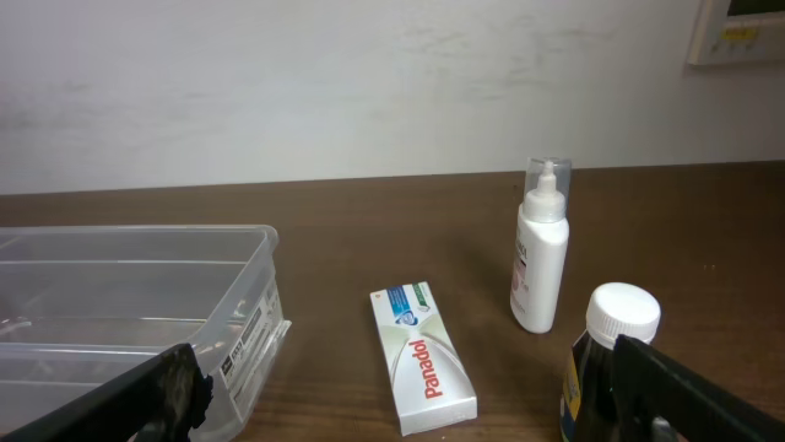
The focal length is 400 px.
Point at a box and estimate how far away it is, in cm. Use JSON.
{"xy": [434, 394], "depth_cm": 25.6}
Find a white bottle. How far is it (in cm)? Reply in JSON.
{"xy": [543, 227], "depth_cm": 28.1}
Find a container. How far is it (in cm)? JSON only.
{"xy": [115, 292], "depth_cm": 36.2}
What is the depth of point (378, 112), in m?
0.594
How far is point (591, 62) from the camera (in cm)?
52.9
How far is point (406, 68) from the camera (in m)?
0.559
